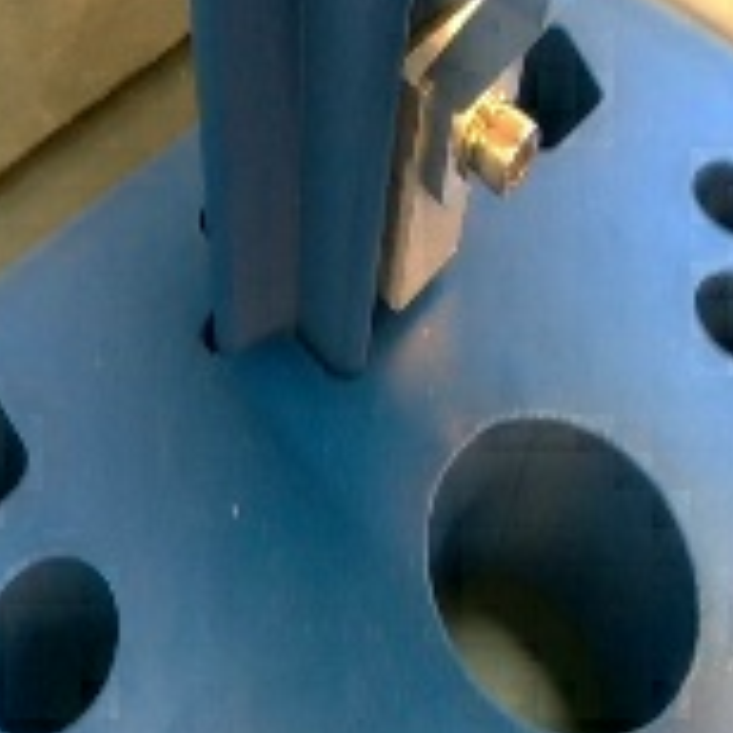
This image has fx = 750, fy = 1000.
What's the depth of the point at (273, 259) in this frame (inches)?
4.8 in
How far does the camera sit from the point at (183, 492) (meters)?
0.125 m
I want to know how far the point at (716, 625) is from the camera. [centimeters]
12.1 cm
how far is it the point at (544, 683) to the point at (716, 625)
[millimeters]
46 mm
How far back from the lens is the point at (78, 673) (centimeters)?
13.4 cm
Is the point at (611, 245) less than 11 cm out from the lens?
no
